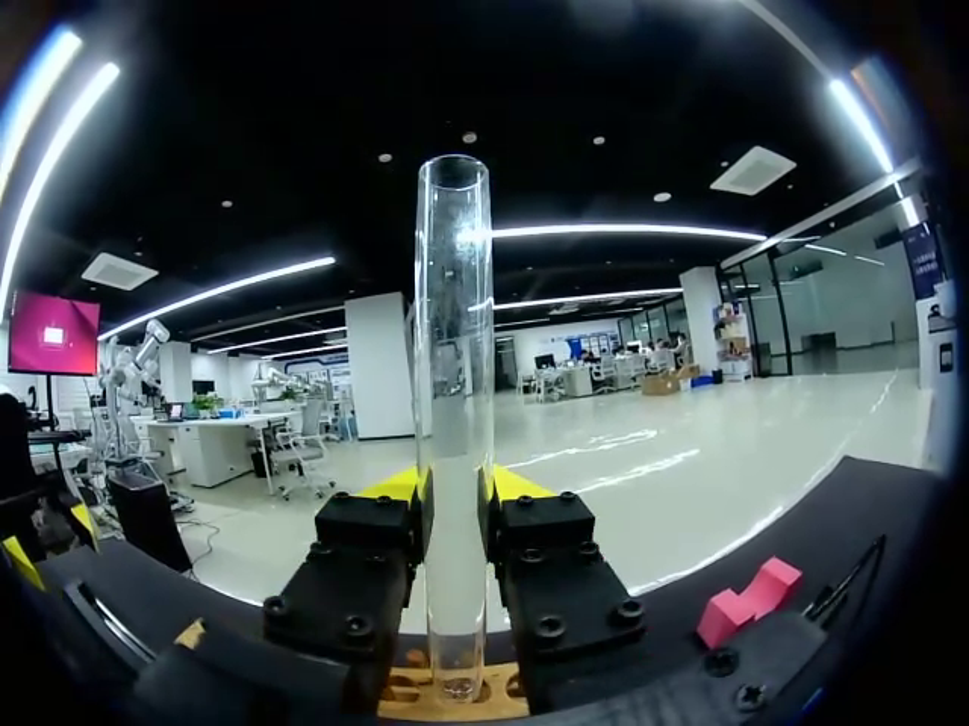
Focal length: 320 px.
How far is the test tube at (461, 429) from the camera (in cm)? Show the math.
Physical span ≈ 2.2 cm
Edge pixels: (417, 429), (492, 429)
Apparent span = 492 - 417 = 75 px
Depth = focal length × physical span / apparent span = 320 × 2.2 / 75 = 9.4 cm
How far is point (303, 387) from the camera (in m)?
4.177
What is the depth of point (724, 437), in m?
2.333
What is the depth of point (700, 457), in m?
2.135
